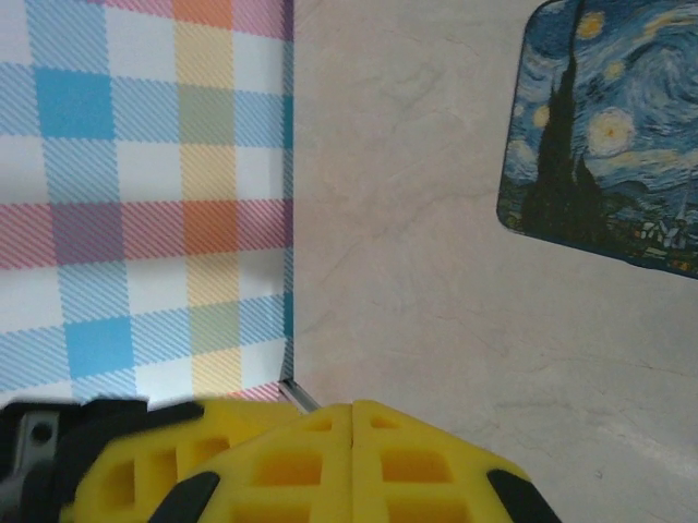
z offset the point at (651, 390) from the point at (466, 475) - 212 millimeters
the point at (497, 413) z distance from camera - 380 millimeters
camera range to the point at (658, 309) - 266 millimeters
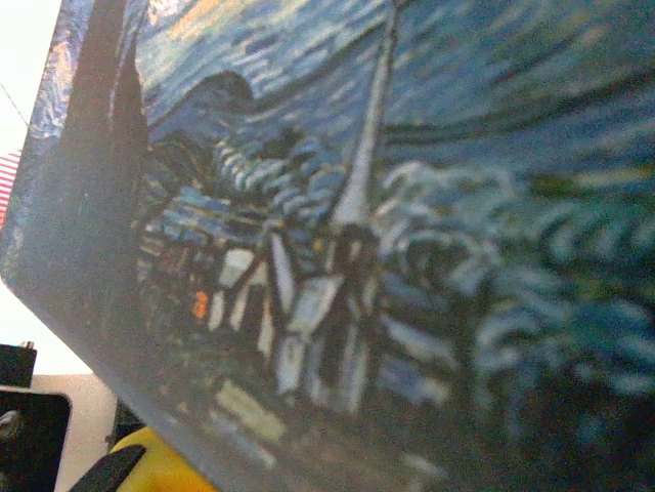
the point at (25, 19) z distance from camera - 341 millimeters
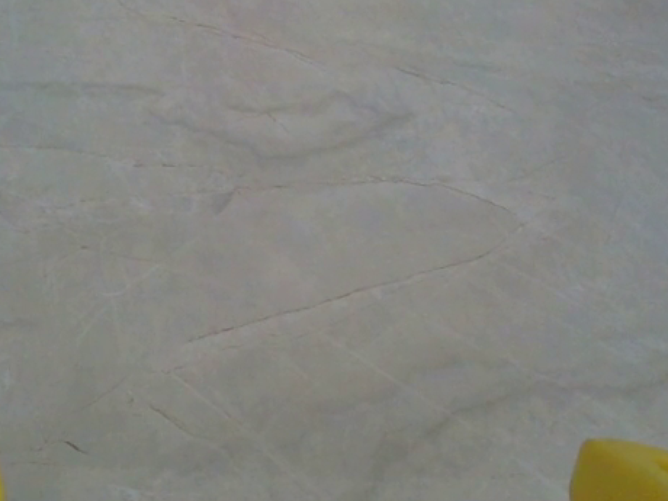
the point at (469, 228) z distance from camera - 196 millimeters
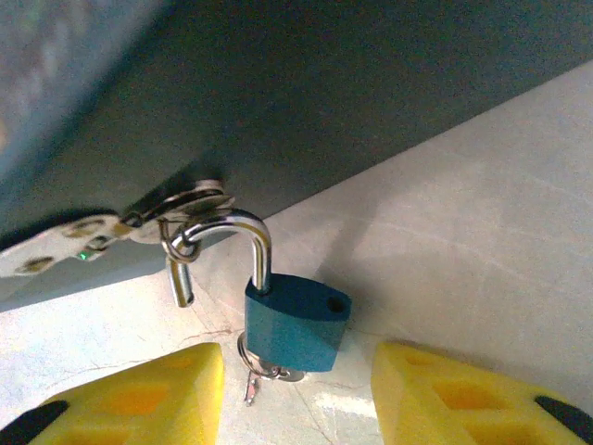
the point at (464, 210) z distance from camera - 78 millimeters
